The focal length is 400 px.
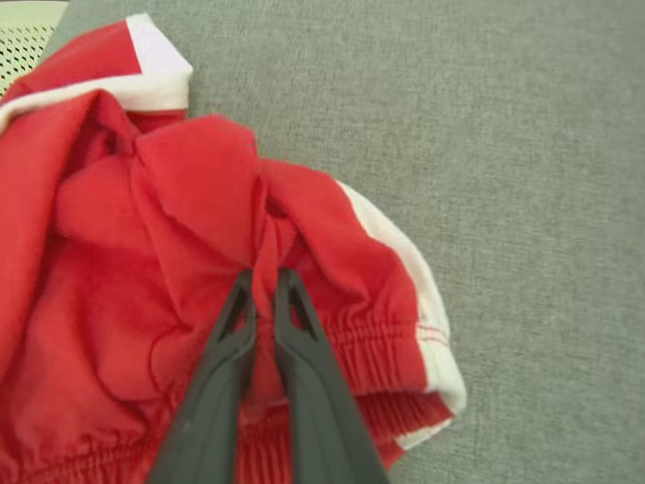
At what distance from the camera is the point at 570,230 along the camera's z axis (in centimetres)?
15.0

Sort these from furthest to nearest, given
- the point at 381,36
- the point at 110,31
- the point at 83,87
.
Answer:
the point at 381,36, the point at 110,31, the point at 83,87

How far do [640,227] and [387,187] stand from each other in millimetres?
88

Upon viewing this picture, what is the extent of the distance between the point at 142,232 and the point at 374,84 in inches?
4.39

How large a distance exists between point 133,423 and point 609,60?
226 mm

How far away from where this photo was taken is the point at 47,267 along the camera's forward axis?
0.344 ft

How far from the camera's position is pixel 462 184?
153 mm

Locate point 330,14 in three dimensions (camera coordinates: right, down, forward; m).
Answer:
(0.004, -0.103, 0.181)

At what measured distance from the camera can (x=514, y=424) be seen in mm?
130

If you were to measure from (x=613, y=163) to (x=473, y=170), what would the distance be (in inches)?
2.06

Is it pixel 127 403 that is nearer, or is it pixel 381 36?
pixel 127 403

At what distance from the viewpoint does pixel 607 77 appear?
176 millimetres

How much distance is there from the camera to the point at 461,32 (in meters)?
0.180

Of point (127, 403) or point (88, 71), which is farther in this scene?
point (88, 71)

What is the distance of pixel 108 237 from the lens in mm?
106

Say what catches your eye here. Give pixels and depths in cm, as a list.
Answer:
- table [551,205]: 15.2 cm
- crumpled red garment [66,286]: 10.4 cm

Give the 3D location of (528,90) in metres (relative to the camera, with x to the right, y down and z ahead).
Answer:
(0.081, -0.060, 0.169)

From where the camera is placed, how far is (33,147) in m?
0.102
